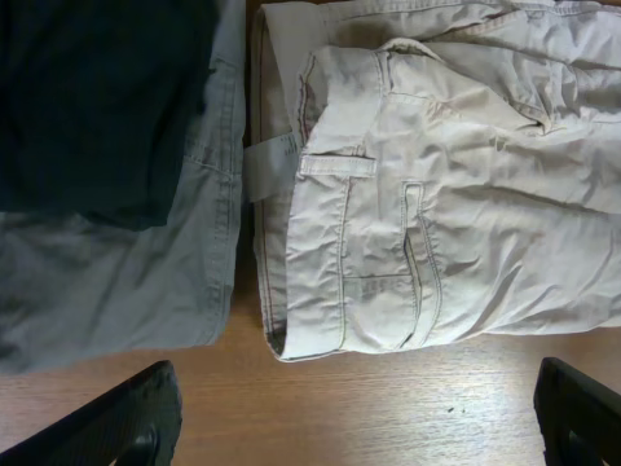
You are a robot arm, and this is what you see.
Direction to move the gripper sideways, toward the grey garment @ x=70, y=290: left.
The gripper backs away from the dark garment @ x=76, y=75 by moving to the right.
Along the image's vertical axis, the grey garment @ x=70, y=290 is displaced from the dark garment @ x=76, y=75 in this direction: down.
